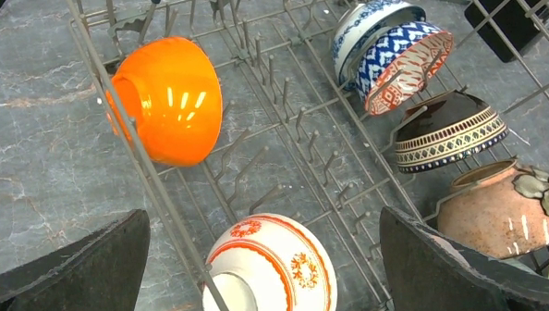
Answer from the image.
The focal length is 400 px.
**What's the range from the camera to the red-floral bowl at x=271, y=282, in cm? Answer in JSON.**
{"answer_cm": 27.2}

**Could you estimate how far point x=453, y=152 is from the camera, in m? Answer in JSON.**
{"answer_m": 0.373}

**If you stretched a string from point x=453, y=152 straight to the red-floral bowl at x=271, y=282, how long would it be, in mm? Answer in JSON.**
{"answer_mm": 216}

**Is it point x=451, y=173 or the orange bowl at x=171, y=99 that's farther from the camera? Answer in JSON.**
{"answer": "point x=451, y=173"}

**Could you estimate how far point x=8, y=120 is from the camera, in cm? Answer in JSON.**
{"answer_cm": 40.1}

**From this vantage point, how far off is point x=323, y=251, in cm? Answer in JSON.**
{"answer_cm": 29.8}

